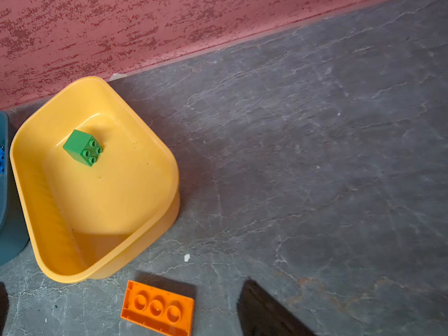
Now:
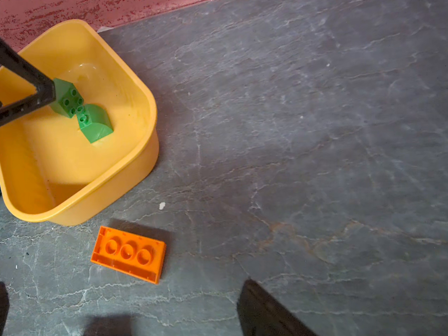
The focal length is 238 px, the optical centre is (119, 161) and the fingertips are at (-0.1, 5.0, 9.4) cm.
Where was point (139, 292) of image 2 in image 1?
out of view
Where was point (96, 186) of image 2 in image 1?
[126, 247]
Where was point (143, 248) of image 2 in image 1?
[172, 305]
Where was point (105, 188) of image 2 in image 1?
[133, 246]
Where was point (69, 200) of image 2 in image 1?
[100, 261]
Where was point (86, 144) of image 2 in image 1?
[108, 193]
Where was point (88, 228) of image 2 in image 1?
[114, 280]
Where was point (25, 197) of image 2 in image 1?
[54, 252]
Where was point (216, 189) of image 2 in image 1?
[239, 241]
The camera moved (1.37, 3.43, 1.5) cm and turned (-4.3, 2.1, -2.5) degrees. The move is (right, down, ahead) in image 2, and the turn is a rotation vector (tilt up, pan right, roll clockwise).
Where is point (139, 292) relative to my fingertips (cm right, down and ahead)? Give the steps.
Match in image 1: out of view, so can't triangulate
Depth by eye ≈ 20.6 cm
Right of the camera ≈ 1.7 cm
Down from the camera ≈ 10.6 cm
Offset = (right, down, depth) - fingertips = (1.7, 10.6, 20.6) - (-0.1, 5.0, 9.4) = (1.8, 5.6, 11.2) cm
Between the fingers? no
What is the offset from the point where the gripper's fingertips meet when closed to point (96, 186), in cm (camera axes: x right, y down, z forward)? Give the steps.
Match in image 1: (126, 247)
Lens distortion: small, but non-square pixels can throw off triangulation
Depth by eye ≈ 19.1 cm
Right of the camera = (x - centre x) * depth / focal length = (96 - 119) * 19.1 / 238 = -1.8 cm
Down from the camera = (y - centre y) * depth / focal length = (186 - 161) * 19.1 / 238 = 2.0 cm
Offset = (right, down, depth) - fingertips = (-1.8, 2.0, 19.1) - (-0.1, 5.0, 9.4) = (-1.7, -3.0, 9.7) cm
Between the fingers? no
